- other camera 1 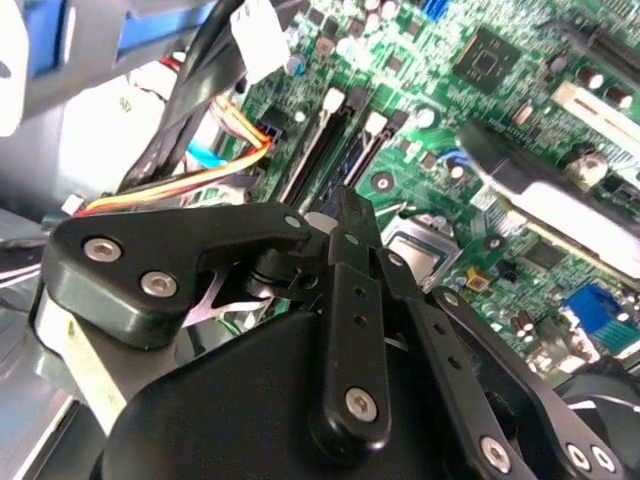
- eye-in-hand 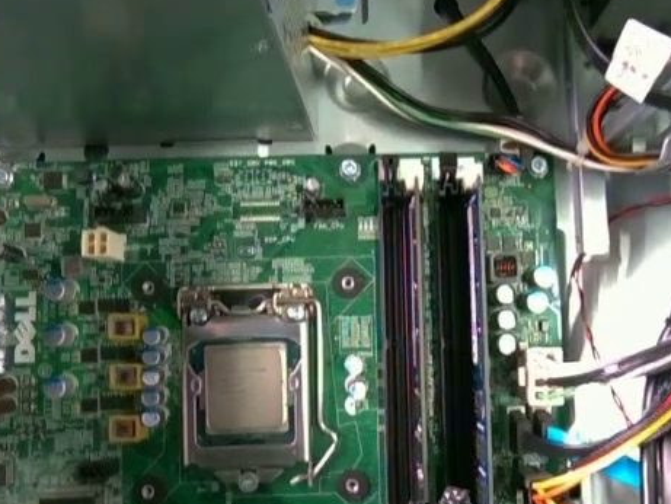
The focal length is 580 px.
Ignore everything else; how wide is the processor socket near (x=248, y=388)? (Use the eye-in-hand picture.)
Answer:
roughly 3.0cm
